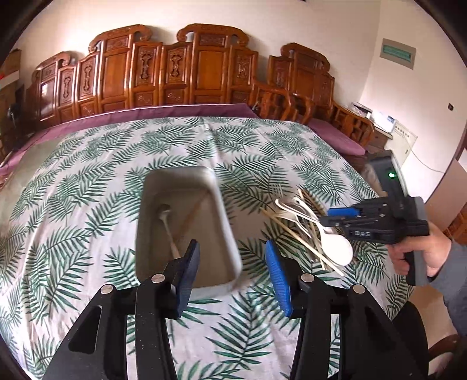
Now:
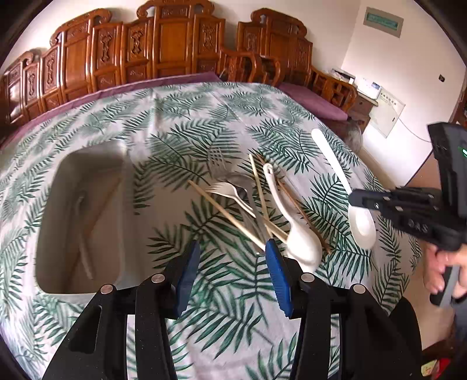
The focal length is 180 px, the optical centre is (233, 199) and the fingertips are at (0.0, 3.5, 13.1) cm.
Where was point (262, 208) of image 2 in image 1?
[312, 230]
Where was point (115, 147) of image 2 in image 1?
[201, 173]
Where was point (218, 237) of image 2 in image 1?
[285, 249]
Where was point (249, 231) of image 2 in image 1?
[310, 246]
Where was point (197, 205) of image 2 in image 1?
[268, 226]
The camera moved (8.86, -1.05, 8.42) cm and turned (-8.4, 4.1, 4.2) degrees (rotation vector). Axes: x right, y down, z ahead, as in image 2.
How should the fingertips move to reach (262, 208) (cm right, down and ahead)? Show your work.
Match in image 1: (312, 230)
Lens distortion: too large to triangulate
Depth ≈ 24.4 cm
Right of the camera = (x - centre x) × depth / focal length = (262 - 233) × 24.4 / 180 = 3.9 cm
Down from the camera = (y - centre y) × depth / focal length = (208 - 199) × 24.4 / 180 = 1.2 cm
Offset = (right, down, depth) - fingertips = (3.9, 1.2, 24.4) - (0.0, 3.5, 13.1) = (3.9, -2.3, 11.3) cm
Between the fingers? no
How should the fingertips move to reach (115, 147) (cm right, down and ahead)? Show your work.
Match in image 1: (201, 173)
Lens distortion: too large to triangulate
Depth ≈ 21.6 cm
Right of the camera ≈ -17.3 cm
Down from the camera ≈ -7.5 cm
Offset = (right, down, depth) - fingertips = (-17.3, -7.5, 21.6) - (0.0, 3.5, 13.1) = (-17.3, -11.0, 8.5) cm
Between the fingers? no
